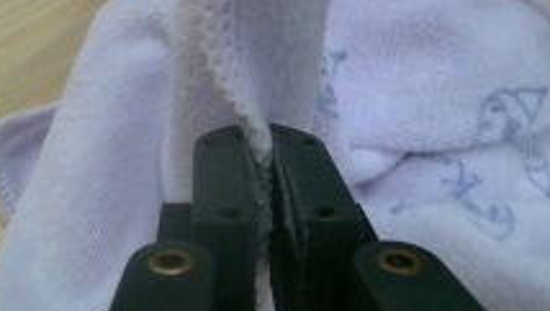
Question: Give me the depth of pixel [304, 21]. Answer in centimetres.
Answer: 12.3

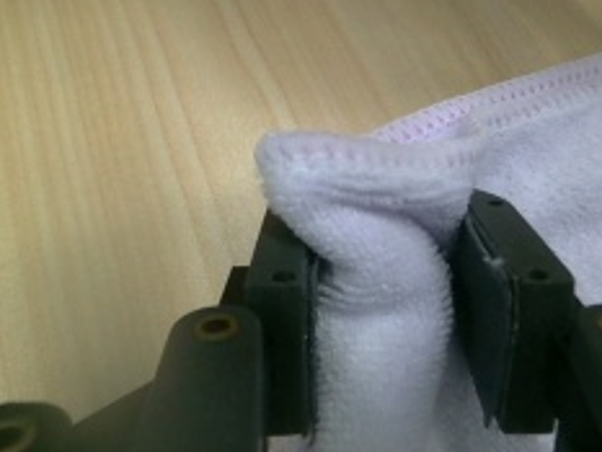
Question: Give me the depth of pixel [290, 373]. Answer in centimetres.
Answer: 7.5

